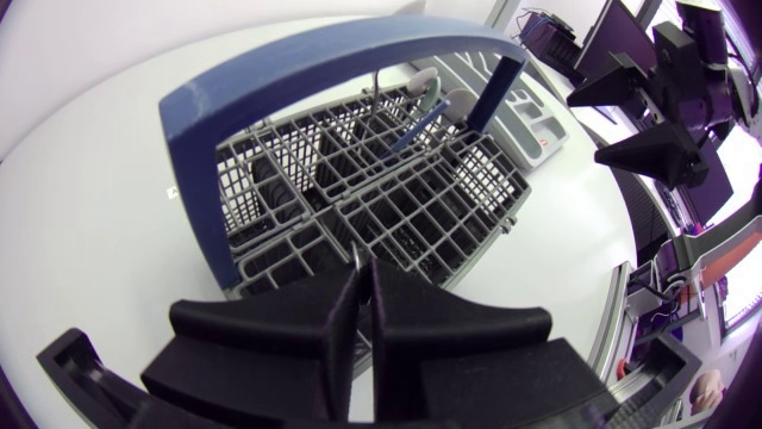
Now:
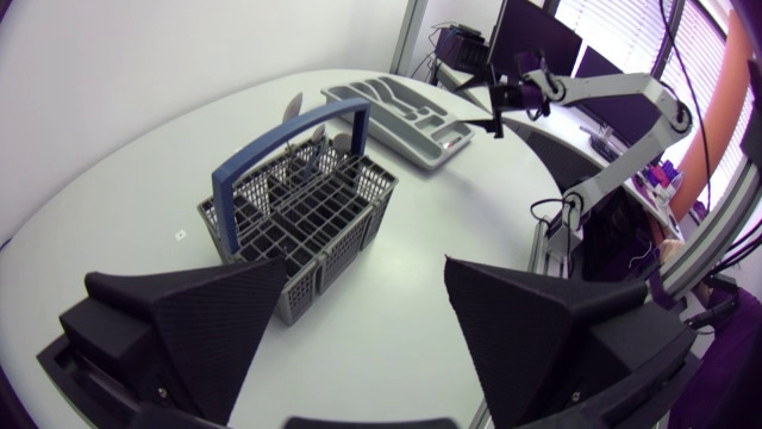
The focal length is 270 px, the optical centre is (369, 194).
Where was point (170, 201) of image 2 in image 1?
hidden
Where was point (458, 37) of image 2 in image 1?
[550, 27]
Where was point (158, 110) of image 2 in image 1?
[194, 24]
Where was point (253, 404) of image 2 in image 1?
out of view
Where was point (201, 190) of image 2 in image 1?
hidden
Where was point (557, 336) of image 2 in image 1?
on the gripper
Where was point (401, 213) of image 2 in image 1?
hidden
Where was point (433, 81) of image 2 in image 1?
hidden
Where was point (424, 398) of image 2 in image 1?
out of view
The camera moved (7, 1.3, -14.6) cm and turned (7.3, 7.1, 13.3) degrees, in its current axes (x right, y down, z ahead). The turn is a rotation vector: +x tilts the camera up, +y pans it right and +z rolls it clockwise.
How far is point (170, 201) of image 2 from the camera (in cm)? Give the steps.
In image 1: hidden, so can't triangulate
Estimated depth: about 39.2 cm
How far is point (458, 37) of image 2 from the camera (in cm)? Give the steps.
In image 1: (550, 27)
Lens distortion: too large to triangulate
Estimated depth: about 120.8 cm
